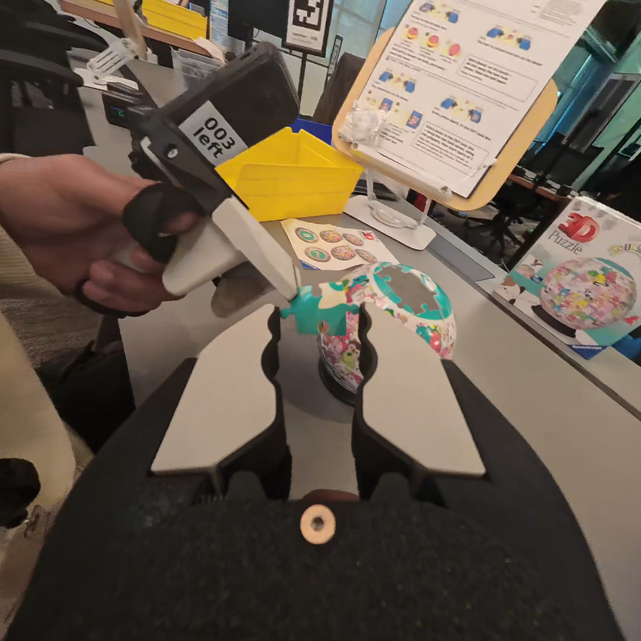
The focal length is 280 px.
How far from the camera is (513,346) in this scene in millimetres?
451

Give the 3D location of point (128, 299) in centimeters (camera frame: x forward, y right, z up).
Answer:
(19.8, -13.3, 1.4)

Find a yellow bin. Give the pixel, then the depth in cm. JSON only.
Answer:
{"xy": [291, 183], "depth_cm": 48.9}

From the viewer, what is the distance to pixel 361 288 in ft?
0.754

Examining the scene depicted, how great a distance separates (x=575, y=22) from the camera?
466 millimetres

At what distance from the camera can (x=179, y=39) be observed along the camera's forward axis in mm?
1380

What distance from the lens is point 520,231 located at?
10.855 ft

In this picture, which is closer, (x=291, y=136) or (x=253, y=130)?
(x=253, y=130)

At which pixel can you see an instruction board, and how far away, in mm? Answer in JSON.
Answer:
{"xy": [455, 84], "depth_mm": 510}

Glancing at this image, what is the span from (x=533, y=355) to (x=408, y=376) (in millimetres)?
479

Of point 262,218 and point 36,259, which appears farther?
point 262,218

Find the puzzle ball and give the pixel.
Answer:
(397, 311)

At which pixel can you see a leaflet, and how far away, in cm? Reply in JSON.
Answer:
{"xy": [334, 245], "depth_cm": 52.5}

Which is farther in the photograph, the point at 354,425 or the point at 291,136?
the point at 291,136

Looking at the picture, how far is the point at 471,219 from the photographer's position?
10.601 feet

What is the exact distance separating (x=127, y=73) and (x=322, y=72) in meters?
4.202

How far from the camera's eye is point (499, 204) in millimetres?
2636

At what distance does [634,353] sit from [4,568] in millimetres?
2453

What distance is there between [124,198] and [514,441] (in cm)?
20.7

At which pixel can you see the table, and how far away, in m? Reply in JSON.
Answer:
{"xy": [532, 410], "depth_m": 0.356}

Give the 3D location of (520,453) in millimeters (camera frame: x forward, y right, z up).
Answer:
(64, 46, -31)

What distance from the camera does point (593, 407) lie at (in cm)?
39.4
